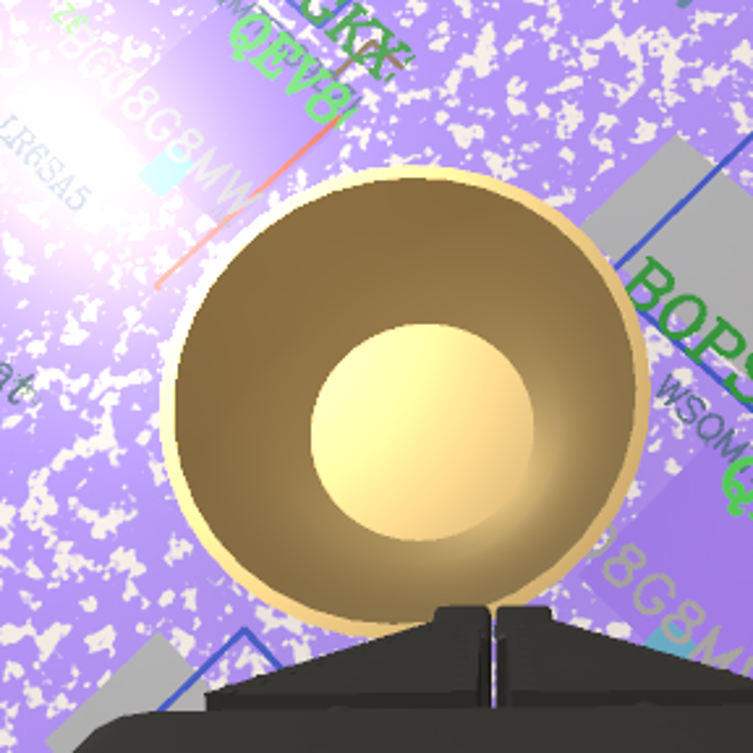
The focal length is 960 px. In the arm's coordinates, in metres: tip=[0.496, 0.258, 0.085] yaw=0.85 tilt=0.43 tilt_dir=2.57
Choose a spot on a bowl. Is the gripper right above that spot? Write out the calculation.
Bowl: at (403, 398)
Going straight down, the gripper lands at: (511, 664)
Gap right in the image ≈ -0.025 m
Gap up in the image ≈ 0.063 m
Image right, in the arm's axes = (cos(yaw), sin(yaw)) = (cos(0.85), sin(0.85)) = (0.660, 0.751)
Image up, in the arm's axes = (-sin(yaw), cos(yaw)) = (-0.751, 0.660)
Move = gap right · image right + gap up · image up = -0.025 · (0.660, 0.751) + 0.063 · (-0.751, 0.660) = (-0.064, 0.023) m
Target = tip + move = (0.496, 0.258) + (-0.064, 0.023) = (0.432, 0.281) m
Distance to move = √((-0.064)² + 0.023²) = 0.068 m
Lined up (within 0.02 m)? 0.068 ≥ 0.02, so no
